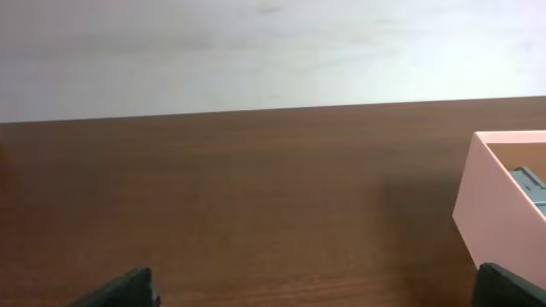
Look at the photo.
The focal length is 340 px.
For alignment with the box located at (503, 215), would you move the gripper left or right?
right
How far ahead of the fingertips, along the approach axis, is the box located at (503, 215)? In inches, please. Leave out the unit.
5.6
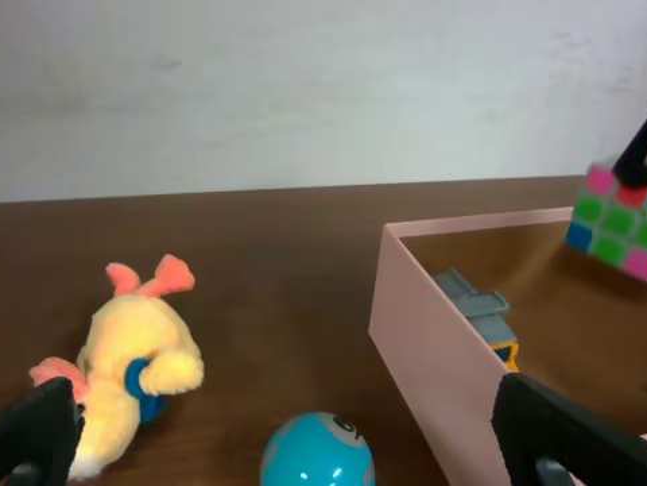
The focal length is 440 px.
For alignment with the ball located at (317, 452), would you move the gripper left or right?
right
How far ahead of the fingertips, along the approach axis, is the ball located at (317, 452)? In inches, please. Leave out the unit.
2.8
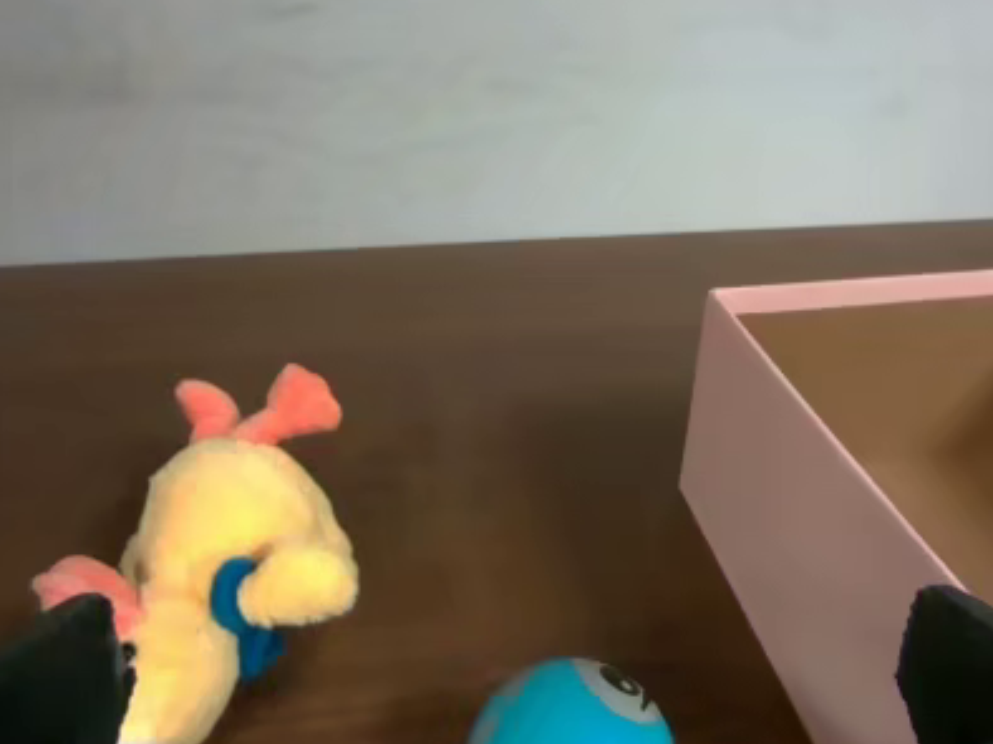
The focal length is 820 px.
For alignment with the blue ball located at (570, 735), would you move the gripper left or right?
right
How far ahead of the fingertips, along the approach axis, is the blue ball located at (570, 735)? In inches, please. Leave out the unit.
2.8
